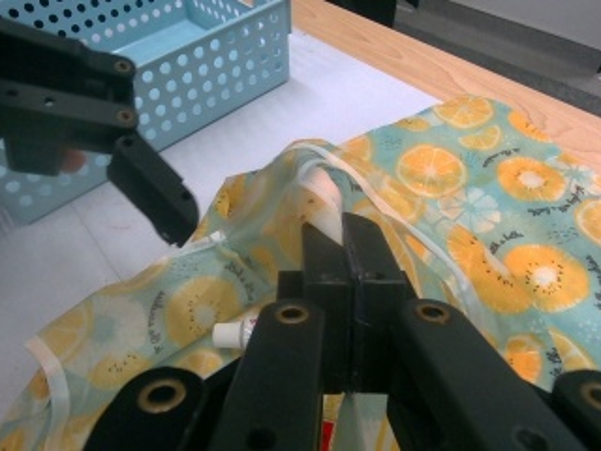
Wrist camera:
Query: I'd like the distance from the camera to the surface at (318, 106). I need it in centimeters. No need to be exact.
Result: 38
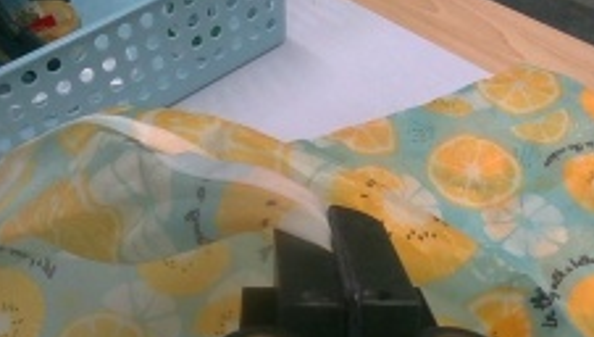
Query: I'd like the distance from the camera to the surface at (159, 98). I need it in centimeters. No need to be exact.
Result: 38
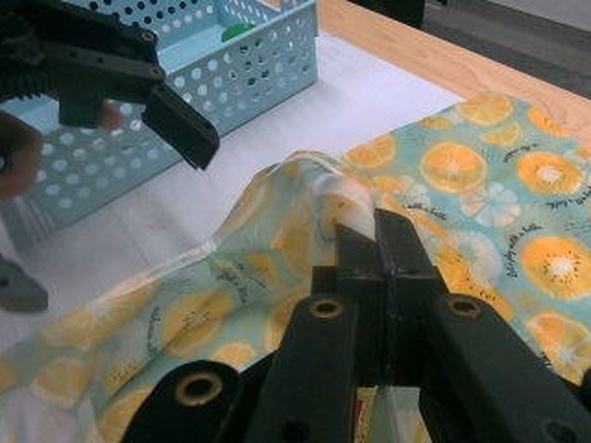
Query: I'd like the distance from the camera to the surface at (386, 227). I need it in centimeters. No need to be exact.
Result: 10
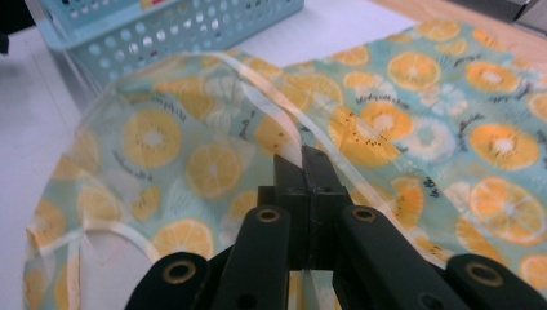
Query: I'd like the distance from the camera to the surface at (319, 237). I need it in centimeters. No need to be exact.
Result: 8
